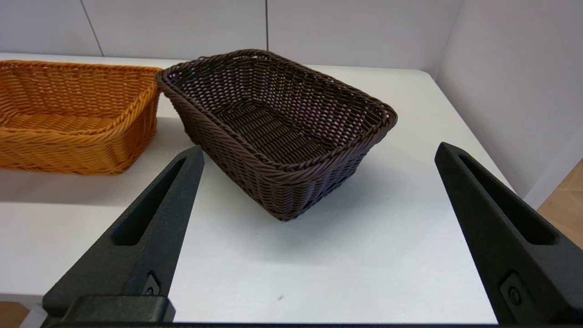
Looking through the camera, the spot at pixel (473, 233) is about 9.4 cm away.
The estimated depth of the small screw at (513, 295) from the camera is 7.6 cm.
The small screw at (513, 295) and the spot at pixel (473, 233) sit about 2.1 cm from each other.
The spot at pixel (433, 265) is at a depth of 28.3 cm.
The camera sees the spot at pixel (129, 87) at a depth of 44.9 cm.
